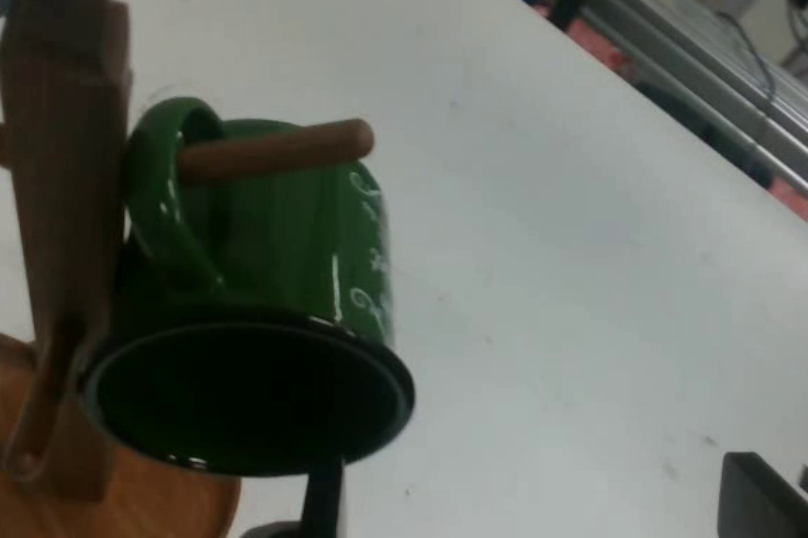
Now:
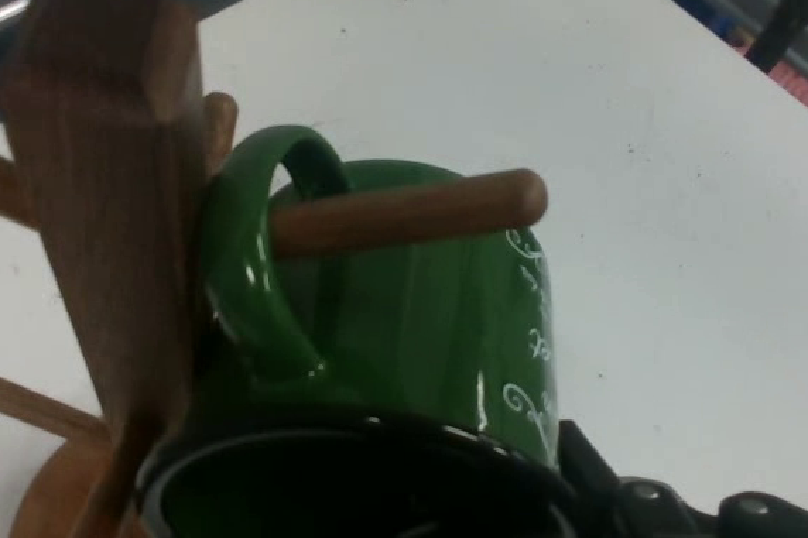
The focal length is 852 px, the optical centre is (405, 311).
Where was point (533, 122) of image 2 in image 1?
[366, 79]
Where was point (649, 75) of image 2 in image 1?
[464, 35]
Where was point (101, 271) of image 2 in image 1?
[52, 195]
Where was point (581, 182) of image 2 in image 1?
[411, 132]
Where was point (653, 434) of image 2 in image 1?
[483, 343]
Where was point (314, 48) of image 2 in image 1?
[157, 13]
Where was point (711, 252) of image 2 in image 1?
[523, 188]
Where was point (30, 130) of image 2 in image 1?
[16, 90]
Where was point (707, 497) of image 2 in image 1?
[528, 390]
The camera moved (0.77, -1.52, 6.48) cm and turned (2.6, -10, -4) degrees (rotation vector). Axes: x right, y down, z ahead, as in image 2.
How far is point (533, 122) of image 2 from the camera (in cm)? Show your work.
Match in image 1: (366, 79)
Lens distortion: small
Without the rotation = (366, 79) rotated by (-2.6, 10, 4) degrees = (530, 121)
Shift in x = 530 - 533 = -3 px, too small to triangulate
Depth ≈ 55.0 cm
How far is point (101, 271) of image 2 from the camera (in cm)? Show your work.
Match in image 1: (52, 195)
Lens distortion: small
Without the rotation = (52, 195) rotated by (-2.6, 10, 4) degrees = (224, 221)
Shift in x = 224 - 101 = 123 px
Pixels from centre = 224 - 405 = -181 px
Depth = (focal length × move right - pixels from centre × move ahead) / shift = (852 × 0.77 - (-181) × 6.48) / 123 = (656.04 - (-1172.88)) / 123 = 1828.92 / 123 = 14.9 cm
